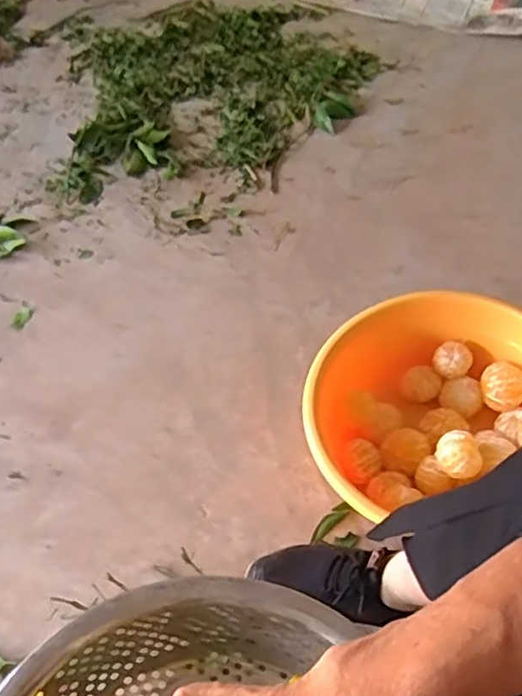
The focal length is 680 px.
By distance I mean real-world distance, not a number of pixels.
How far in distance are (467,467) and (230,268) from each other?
0.49 m

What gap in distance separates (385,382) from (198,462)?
259mm

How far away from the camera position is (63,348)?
0.98 metres

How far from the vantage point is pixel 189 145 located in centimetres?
123.2

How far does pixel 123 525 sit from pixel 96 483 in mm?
71

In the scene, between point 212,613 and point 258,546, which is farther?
point 258,546

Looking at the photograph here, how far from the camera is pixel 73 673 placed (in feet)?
2.04

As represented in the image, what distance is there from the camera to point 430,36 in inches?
53.56

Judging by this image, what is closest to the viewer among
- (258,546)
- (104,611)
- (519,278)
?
(104,611)

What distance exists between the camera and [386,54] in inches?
53.16

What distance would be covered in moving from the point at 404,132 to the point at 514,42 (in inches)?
12.83

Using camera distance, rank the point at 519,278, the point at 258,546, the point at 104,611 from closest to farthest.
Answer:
the point at 104,611 < the point at 258,546 < the point at 519,278

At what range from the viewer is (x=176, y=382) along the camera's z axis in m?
0.93

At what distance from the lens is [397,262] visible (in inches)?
40.48

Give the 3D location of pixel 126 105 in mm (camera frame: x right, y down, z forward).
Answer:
(-240, -425, 1290)

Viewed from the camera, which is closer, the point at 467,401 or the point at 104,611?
the point at 104,611

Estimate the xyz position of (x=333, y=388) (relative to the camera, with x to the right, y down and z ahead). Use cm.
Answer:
(8.7, 5.3, 80.5)

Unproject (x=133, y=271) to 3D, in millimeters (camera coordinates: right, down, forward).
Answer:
(-195, -110, 1072)

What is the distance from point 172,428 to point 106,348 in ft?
0.57

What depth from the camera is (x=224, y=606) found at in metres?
0.62

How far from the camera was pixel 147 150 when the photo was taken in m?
1.21

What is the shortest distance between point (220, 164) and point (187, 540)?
670 millimetres
